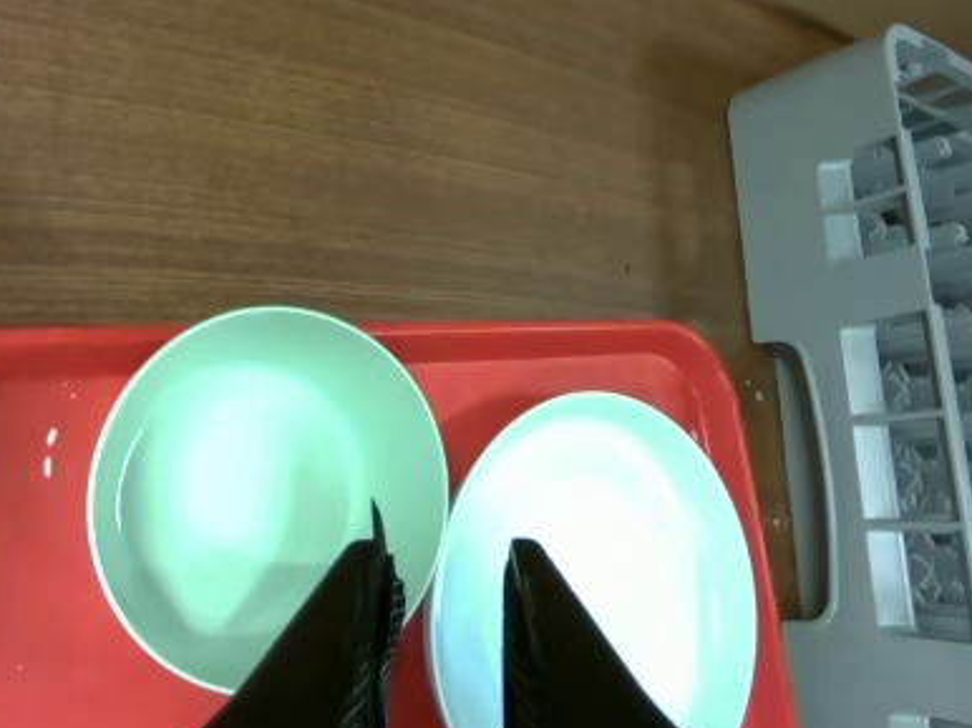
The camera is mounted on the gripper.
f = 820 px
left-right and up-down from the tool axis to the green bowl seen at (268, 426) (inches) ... left: 2.7; down: 4.3
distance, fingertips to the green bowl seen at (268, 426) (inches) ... 8.8
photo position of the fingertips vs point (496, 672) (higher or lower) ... higher
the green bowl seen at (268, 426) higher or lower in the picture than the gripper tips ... higher
